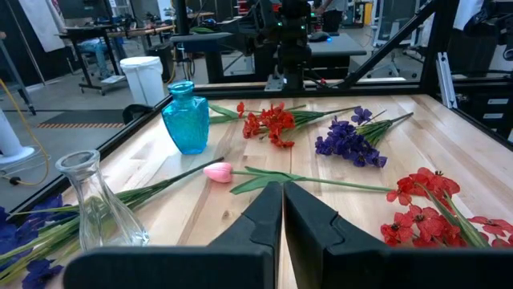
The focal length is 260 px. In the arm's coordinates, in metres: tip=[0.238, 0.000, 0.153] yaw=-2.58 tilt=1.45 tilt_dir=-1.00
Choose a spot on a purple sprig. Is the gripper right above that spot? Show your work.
Purple sprig: at (345, 144)
Spot straight below the gripper: below the picture
Gap right in the picture ≈ 0.122 m
Gap up in the picture ≈ 0.288 m
Picture right, in the arm's axes = (cos(yaw), sin(yaw)) = (cos(-2.58), sin(-2.58)) = (-0.846, -0.533)
Picture up, in the arm's axes = (-sin(yaw), cos(yaw)) = (0.533, -0.846)
Move = gap right · picture right + gap up · picture up = 0.122 · (-0.846, -0.533) + 0.288 · (0.533, -0.846) = (0.050, -0.309) m
New position = tip + move = (0.238, 0.000) + (0.050, -0.309) = (0.288, -0.309) m
Distance to move = √(0.050² + (-0.309)²) = 0.313 m
Lined up (within 0.02 m)? 0.313 ≥ 0.02, so no
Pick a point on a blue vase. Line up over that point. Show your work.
Blue vase: at (186, 112)
Spot straight below the gripper: below the picture
Gap right in the picture ≈ -0.139 m
Gap up in the picture ≈ 0.332 m
Picture right, in the arm's axes = (cos(yaw), sin(yaw)) = (cos(-2.58), sin(-2.58)) = (-0.846, -0.533)
Picture up, in the arm's axes = (-sin(yaw), cos(yaw)) = (0.533, -0.846)
Move = gap right · picture right + gap up · picture up = -0.139 · (-0.846, -0.533) + 0.332 · (0.533, -0.846) = (0.295, -0.207) m
New position = tip + move = (0.238, 0.000) + (0.295, -0.207) = (0.533, -0.207) m
Distance to move = √(0.295² + (-0.207)²) = 0.360 m
Lined up before the move (within 0.02 m)? 0.360 ≥ 0.02, so no
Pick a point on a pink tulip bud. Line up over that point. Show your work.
Pink tulip bud: at (218, 171)
Spot straight below the gripper: below the picture
Gap right in the picture ≈ -0.078 m
Gap up in the picture ≈ 0.240 m
Picture right, in the arm's axes = (cos(yaw), sin(yaw)) = (cos(-2.58), sin(-2.58)) = (-0.846, -0.533)
Picture up, in the arm's axes = (-sin(yaw), cos(yaw)) = (0.533, -0.846)
Move = gap right · picture right + gap up · picture up = -0.078 · (-0.846, -0.533) + 0.240 · (0.533, -0.846) = (0.194, -0.161) m
New position = tip + move = (0.238, 0.000) + (0.194, -0.161) = (0.432, -0.161) m
Distance to move = √(0.194² + (-0.161)²) = 0.252 m
Lined up before the move (within 0.02 m)? 0.252 ≥ 0.02, so no
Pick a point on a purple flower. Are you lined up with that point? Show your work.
Purple flower: at (42, 273)
Spot straight below the gripper: below the picture
Gap right in the picture ≈ -0.238 m
Gap up in the picture ≈ 0.084 m
Picture right, in the arm's axes = (cos(yaw), sin(yaw)) = (cos(-2.58), sin(-2.58)) = (-0.846, -0.533)
Picture up, in the arm's axes = (-sin(yaw), cos(yaw)) = (0.533, -0.846)
Move = gap right · picture right + gap up · picture up = -0.238 · (-0.846, -0.533) + 0.084 · (0.533, -0.846) = (0.246, 0.056) m
New position = tip + move = (0.238, 0.000) + (0.246, 0.056) = (0.484, 0.056) m
Distance to move = √(0.246² + 0.056²) = 0.252 m
Lined up (within 0.02 m)? 0.252 ≥ 0.02, so no
